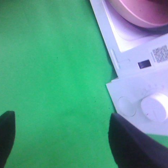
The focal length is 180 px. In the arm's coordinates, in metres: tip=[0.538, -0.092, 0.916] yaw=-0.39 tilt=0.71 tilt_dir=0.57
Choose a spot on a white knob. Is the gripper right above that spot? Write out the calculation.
White knob: pixel (157, 106)
Spot straight below the gripper: (12, 119)
Error right in the picture ≈ 0.155 m
Error up in the picture ≈ 0.016 m
Picture right, in the arm's axes = (cos(yaw), sin(yaw)) = (cos(-0.39), sin(-0.39)) = (0.925, -0.380)
Picture up, in the arm's axes = (-sin(yaw), cos(yaw)) = (0.380, 0.925)
Move = error right · picture right + error up · picture up = 0.155 · (0.925, -0.380) + 0.016 · (0.380, 0.925) = (0.149, -0.044) m
Target = tip + move = (0.538, -0.092) + (0.149, -0.044) = (0.687, -0.136) m
Length of the move = √(0.149² + (-0.044)²) = 0.155 m
Lined up (within 0.02 m)? 0.155 ≥ 0.02, so no
